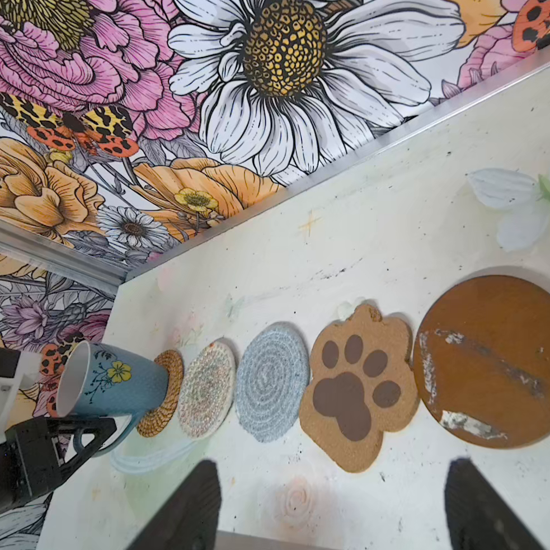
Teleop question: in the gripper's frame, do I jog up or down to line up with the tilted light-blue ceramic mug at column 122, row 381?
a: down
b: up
a: down
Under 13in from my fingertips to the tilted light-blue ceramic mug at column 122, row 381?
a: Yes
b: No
b: No
